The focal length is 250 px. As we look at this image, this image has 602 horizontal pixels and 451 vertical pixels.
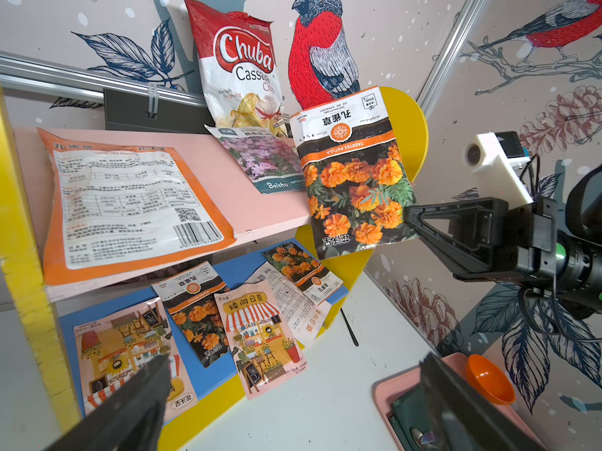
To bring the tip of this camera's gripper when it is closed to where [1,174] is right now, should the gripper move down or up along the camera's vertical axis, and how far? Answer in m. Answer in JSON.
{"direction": "up", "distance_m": 0.067}

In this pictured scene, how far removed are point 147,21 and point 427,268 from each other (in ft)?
2.947

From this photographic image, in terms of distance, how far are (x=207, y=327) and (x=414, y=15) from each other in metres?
0.798

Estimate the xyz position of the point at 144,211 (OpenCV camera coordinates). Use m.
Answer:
(-0.118, -0.010, 0.189)

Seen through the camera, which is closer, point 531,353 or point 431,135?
point 531,353

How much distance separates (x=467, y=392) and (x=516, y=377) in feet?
2.768

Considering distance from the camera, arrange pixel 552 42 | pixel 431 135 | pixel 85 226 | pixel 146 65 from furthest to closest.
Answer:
pixel 431 135 > pixel 552 42 > pixel 146 65 > pixel 85 226

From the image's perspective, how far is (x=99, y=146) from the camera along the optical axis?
0.767ft

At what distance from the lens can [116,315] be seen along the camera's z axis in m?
0.385

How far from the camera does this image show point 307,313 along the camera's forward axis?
1.668ft

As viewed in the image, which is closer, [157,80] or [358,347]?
[157,80]

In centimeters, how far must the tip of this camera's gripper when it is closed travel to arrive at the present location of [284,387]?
51.3

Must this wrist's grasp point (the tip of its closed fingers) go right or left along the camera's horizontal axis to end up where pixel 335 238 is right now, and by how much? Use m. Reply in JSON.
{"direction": "right", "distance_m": 0.036}

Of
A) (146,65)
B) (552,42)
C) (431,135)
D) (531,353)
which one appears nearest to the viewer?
(146,65)

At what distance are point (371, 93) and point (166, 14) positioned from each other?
0.361 meters

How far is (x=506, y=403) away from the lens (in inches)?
24.66

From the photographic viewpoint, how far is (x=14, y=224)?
10.5 centimetres

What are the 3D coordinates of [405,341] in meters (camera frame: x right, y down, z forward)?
(0.301, 0.313, 0.743)

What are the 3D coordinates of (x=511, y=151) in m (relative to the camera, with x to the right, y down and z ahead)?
(0.212, -0.070, 0.258)

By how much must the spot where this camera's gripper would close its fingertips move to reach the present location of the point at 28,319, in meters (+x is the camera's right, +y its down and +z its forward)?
(-0.141, -0.002, 0.035)

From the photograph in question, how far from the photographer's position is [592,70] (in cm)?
52.3

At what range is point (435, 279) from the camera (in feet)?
2.668

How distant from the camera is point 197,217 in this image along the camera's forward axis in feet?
0.668

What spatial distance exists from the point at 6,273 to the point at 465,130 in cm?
88.3

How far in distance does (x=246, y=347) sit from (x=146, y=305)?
0.174 meters

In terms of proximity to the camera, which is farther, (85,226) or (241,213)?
(241,213)

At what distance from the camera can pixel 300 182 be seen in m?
0.321
